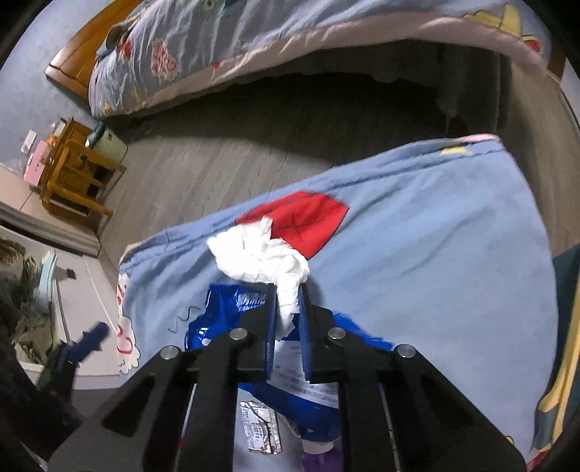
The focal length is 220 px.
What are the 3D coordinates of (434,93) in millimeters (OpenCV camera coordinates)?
(239, -232, 244)

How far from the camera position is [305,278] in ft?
0.452

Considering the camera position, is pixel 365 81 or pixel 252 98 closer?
pixel 365 81

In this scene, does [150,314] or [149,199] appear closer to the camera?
[150,314]

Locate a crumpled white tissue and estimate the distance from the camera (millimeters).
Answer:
[261,254], 151 millimeters

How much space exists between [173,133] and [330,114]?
687 millimetres

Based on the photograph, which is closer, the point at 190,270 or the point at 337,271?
the point at 337,271

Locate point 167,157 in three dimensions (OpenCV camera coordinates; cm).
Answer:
(-47.5, -31.9, 75.6)

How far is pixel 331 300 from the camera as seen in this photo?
15.3 cm

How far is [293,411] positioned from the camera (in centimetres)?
9.1

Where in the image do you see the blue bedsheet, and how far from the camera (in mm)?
[416,236], 138 mm

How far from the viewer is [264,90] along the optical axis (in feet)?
2.059

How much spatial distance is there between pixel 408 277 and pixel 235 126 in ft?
2.177

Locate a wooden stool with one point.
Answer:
(72, 171)

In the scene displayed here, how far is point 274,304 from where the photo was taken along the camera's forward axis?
10.6 centimetres

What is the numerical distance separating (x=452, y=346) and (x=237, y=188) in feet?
1.740

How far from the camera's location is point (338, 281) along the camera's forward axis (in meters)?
0.155

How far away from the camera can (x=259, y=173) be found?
524mm

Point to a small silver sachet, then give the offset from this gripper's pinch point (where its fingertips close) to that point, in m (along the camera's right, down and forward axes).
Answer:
[261,428], offset (-0.023, 0.125, 0.007)

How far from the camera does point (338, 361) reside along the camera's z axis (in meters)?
0.067

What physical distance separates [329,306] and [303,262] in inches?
1.56
